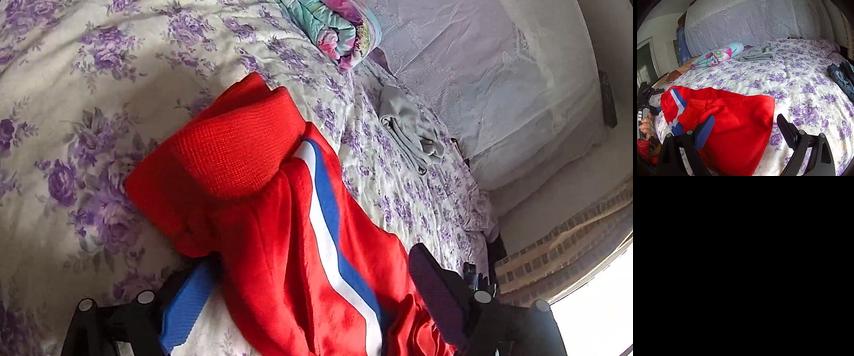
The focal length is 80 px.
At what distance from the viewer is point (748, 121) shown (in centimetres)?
13.1

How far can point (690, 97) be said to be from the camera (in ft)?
0.820

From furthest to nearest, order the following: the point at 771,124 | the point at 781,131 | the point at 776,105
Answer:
the point at 776,105
the point at 771,124
the point at 781,131

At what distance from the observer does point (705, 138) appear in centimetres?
7.7

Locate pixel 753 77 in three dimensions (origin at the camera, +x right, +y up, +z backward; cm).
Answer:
(2.7, 5.2, -28.9)

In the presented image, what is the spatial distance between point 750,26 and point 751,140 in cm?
91.6

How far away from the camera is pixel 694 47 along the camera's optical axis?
3.061 ft

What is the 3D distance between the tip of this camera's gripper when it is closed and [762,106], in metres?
0.031

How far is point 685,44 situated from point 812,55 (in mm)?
1809

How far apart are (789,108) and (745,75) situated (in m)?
0.215

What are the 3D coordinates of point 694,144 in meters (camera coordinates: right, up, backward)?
(-0.048, -0.048, -0.055)

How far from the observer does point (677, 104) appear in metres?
0.226

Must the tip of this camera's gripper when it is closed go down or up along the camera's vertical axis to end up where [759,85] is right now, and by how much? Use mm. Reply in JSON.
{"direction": "up", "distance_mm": 57}

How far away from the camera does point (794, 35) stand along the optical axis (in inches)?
20.21

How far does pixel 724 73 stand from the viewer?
15.51 inches

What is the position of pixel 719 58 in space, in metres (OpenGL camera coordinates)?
(-0.190, 0.241, -0.545)

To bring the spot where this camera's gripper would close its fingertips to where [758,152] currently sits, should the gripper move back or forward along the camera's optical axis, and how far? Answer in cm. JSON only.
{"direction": "back", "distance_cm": 3.8}

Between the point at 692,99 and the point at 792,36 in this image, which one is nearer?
the point at 692,99

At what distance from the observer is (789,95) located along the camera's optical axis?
18.6 centimetres

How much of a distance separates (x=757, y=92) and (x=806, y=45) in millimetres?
662

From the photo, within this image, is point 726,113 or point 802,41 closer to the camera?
point 726,113

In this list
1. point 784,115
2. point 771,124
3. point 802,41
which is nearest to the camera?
point 771,124

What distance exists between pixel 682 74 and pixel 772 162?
941 mm

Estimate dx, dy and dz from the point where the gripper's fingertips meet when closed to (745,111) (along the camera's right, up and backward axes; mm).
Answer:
(-2, 4, -14)

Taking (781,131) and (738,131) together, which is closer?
(781,131)

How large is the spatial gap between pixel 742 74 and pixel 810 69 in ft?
0.988

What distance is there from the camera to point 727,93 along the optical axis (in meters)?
0.210
